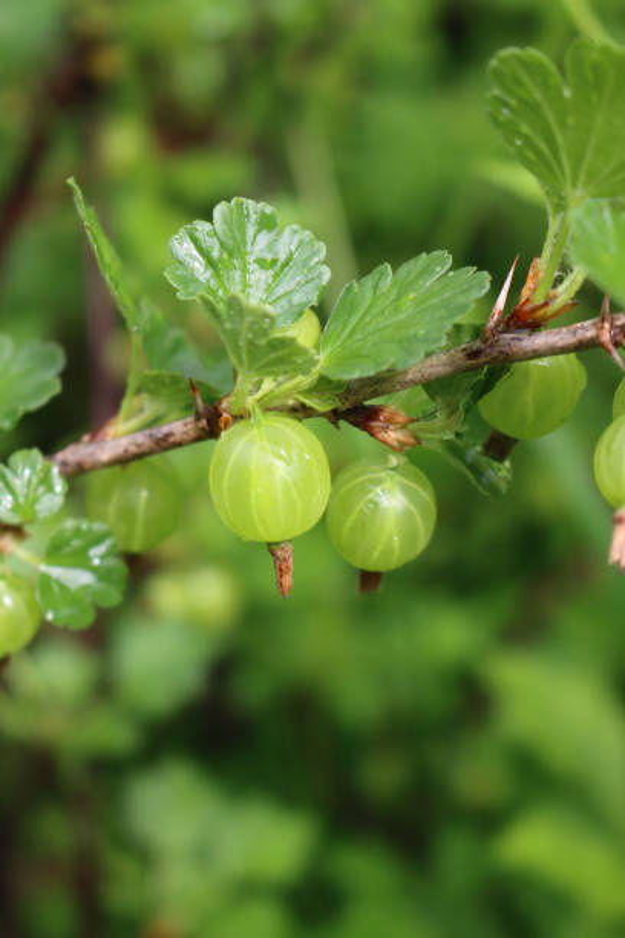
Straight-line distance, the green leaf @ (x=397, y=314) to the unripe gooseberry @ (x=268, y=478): 2cm.
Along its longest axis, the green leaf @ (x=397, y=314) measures 2cm.
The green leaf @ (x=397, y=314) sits 15cm from the camera.
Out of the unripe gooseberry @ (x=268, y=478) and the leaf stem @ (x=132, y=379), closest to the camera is the unripe gooseberry.
